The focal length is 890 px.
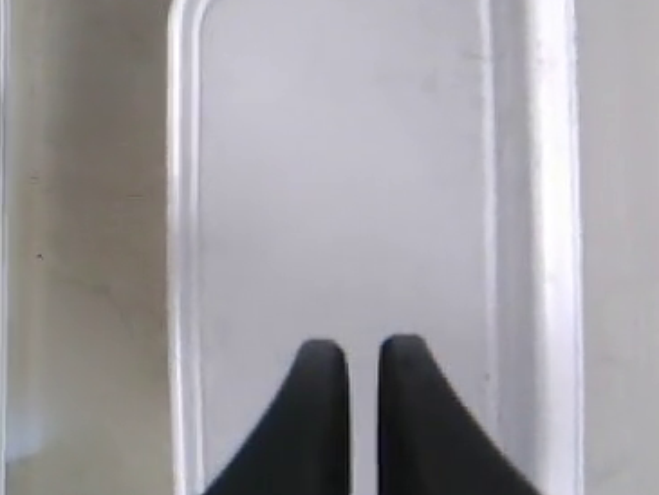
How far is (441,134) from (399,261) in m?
0.030

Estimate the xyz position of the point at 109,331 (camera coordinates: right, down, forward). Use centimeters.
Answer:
(-10.7, 4.0, 44.2)

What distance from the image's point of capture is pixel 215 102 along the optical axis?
0.244 metres

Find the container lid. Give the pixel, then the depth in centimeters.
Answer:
(340, 130), 20.7 centimeters

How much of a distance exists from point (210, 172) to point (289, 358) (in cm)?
5.8

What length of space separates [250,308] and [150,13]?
20.0 cm

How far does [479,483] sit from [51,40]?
1.422 ft

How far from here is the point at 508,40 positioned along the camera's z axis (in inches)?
6.51

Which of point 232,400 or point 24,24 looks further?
point 24,24

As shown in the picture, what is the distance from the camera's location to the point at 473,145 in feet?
0.577

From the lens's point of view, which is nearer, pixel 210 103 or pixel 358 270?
pixel 358 270

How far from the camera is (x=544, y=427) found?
0.552 feet

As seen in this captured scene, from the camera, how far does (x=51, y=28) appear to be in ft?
1.522

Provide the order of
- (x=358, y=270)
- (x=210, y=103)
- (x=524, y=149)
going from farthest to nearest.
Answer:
1. (x=210, y=103)
2. (x=358, y=270)
3. (x=524, y=149)

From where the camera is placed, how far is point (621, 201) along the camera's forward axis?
0.220 metres

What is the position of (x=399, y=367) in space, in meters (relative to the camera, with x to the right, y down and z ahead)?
(0.008, 0.014, 0.108)

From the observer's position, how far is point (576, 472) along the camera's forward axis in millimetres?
170

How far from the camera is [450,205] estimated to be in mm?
182
